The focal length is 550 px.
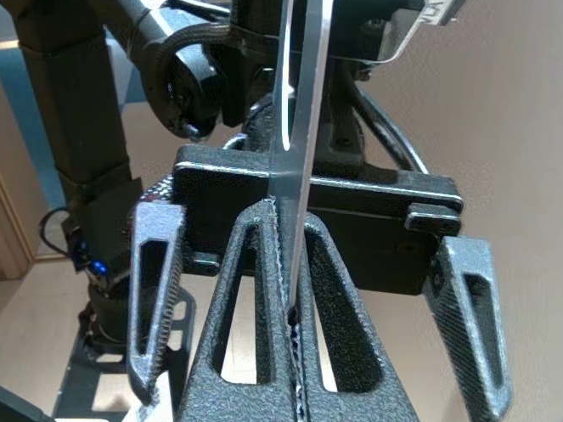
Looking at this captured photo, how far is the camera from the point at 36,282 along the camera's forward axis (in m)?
1.553

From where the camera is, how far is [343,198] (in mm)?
214

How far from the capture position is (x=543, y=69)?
0.525 meters

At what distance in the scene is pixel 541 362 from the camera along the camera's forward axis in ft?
1.921

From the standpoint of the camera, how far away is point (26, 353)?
1.324m

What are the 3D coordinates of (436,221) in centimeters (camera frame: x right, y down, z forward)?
(5.7, 0.4, 21.1)

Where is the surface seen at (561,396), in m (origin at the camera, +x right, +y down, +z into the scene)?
(0.273, 0.183, 0.553)

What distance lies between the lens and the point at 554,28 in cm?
50.5

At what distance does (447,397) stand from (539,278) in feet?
1.179

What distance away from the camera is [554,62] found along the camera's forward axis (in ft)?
1.665

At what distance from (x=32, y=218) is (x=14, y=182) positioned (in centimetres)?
13.5

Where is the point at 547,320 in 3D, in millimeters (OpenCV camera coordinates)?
(262, 110, 567)

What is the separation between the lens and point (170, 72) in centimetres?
33.8

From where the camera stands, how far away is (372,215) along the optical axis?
215 millimetres

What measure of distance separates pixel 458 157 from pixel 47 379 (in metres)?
1.059
